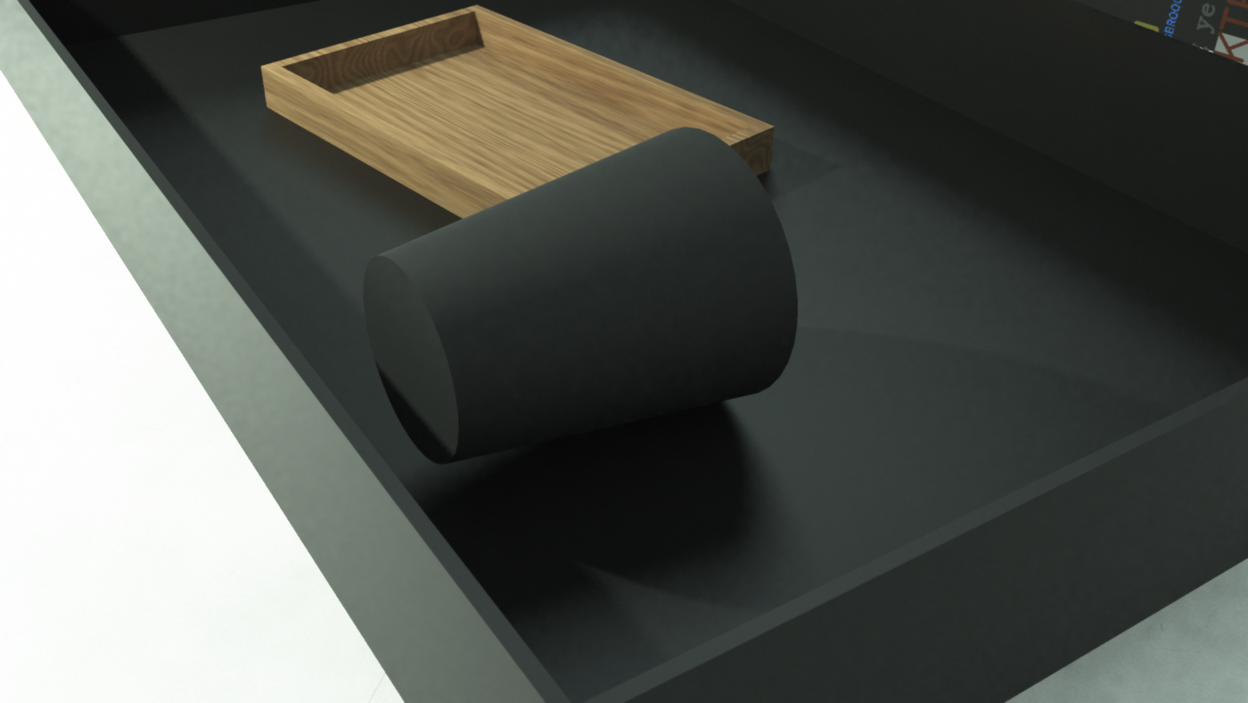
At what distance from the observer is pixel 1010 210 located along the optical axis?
1.849ft

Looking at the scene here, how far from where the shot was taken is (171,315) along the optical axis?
461 mm

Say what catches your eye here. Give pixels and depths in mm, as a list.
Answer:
- tray (488, 107): 639 mm

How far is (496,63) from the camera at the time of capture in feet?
2.251

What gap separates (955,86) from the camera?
648mm

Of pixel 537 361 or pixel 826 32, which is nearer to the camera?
pixel 537 361

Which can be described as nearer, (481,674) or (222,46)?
(481,674)

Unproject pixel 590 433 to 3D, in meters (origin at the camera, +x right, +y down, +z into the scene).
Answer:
(-0.011, 0.027, 0.428)

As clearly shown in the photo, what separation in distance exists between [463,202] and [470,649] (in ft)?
0.988

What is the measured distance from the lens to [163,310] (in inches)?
18.60

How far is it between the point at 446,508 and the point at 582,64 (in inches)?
12.69

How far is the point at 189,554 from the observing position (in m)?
0.381

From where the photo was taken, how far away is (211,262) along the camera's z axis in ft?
1.238

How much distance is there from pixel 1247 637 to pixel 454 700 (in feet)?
0.732

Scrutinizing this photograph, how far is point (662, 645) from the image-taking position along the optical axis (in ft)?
1.150

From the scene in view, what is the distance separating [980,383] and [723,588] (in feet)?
0.465

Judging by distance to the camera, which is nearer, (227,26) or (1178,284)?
(1178,284)

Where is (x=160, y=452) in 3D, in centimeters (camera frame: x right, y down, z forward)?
(-15.1, 3.3, 42.0)
